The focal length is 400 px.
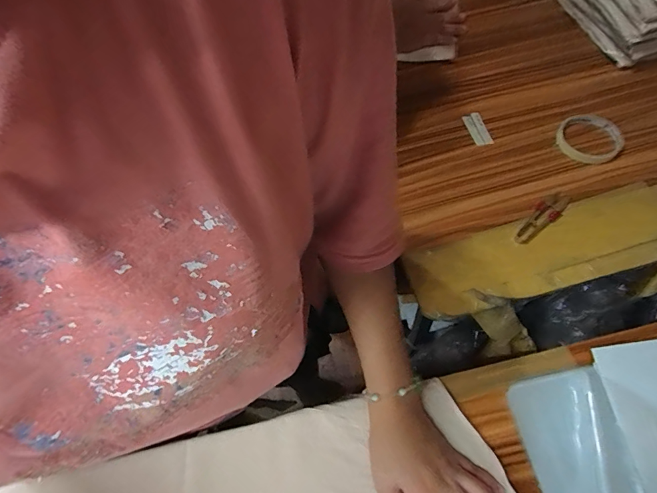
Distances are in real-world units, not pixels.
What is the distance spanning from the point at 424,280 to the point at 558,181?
0.812ft

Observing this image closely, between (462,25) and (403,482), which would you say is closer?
(403,482)

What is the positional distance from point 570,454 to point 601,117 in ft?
1.556

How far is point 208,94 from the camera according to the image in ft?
0.518

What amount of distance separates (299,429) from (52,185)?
0.350 m

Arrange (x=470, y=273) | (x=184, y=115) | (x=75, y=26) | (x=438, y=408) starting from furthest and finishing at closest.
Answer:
(x=470, y=273) > (x=438, y=408) > (x=184, y=115) > (x=75, y=26)

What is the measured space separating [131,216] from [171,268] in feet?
0.103

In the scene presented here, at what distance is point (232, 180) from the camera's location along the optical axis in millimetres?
184

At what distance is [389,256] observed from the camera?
0.359 metres

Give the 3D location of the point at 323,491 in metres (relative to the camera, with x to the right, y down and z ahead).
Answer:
(-0.005, 0.239, 0.392)

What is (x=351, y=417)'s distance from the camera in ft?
1.358

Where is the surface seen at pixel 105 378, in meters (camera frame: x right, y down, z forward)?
(-0.120, 0.071, 0.221)

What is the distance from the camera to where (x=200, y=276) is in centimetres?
20.4

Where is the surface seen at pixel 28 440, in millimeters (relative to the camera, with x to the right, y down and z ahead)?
(-151, 98, 209)

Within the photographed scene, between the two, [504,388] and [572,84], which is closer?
[504,388]

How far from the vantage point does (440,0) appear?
737mm

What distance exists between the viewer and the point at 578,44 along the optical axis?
0.682 meters

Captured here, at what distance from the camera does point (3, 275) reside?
0.175 metres

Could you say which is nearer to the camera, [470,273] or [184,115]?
[184,115]

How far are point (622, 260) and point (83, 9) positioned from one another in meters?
0.560

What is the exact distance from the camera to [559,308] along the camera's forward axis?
52.9cm

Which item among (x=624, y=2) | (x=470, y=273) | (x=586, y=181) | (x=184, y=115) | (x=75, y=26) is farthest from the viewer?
(x=624, y=2)

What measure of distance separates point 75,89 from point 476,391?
16.78 inches
